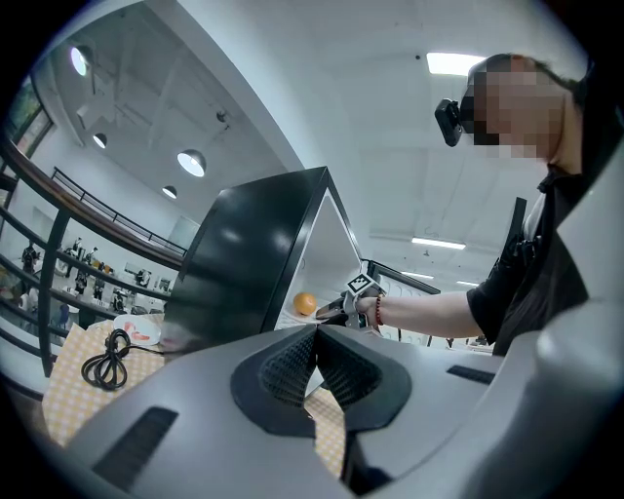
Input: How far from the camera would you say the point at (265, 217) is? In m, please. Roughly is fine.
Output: 0.22m
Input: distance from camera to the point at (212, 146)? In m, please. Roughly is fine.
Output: 2.48m
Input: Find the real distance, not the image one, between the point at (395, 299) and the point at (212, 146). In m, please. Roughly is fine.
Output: 4.07m
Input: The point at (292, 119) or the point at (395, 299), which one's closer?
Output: the point at (395, 299)
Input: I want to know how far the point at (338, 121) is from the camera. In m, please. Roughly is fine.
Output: 1.82m
